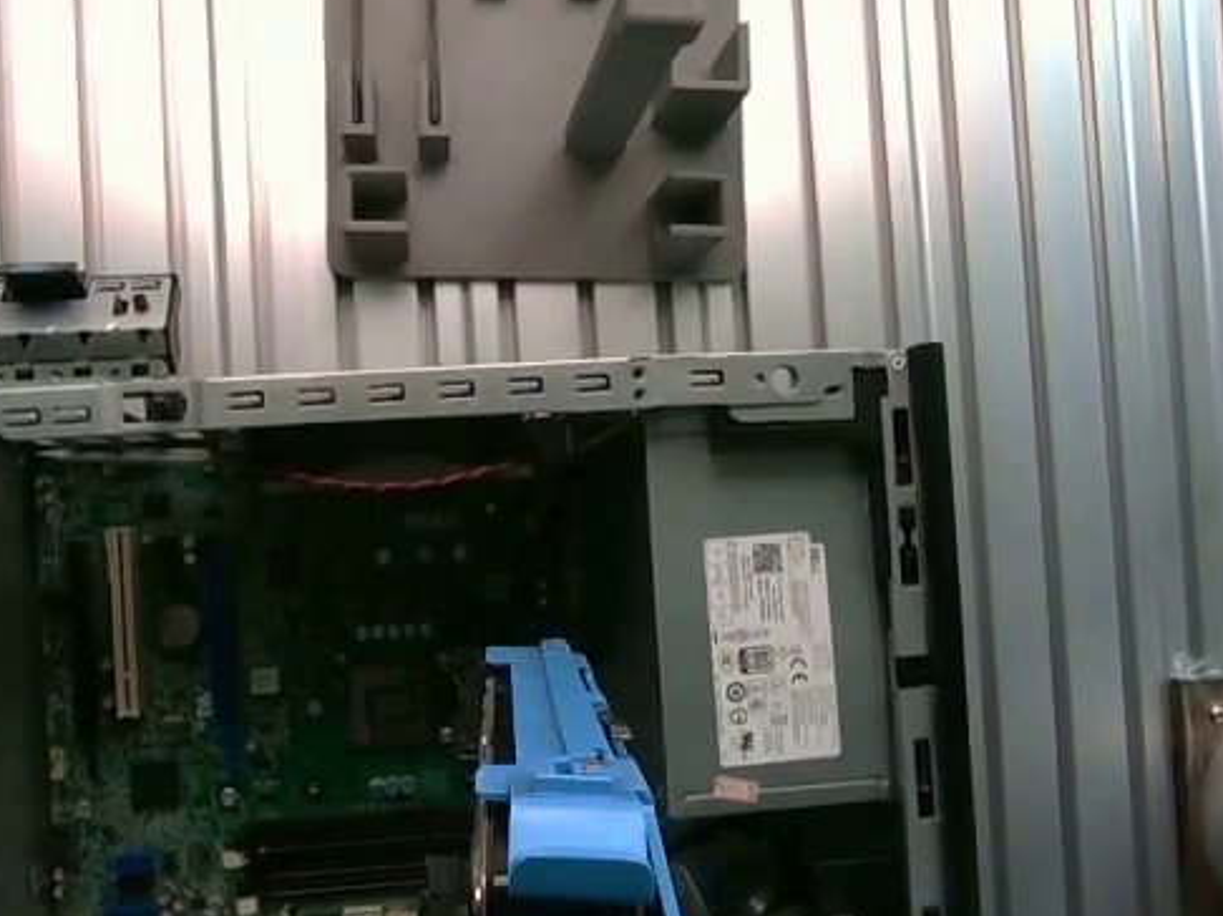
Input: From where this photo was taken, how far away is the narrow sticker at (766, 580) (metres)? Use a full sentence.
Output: The narrow sticker at (766, 580) appears at a camera distance of 0.341 m.
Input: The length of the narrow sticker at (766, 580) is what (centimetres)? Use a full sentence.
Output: In real life, the narrow sticker at (766, 580) is about 7.7 cm long.
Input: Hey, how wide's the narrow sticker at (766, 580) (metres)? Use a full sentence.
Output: Width-wise, the narrow sticker at (766, 580) comes in at 0.041 m.
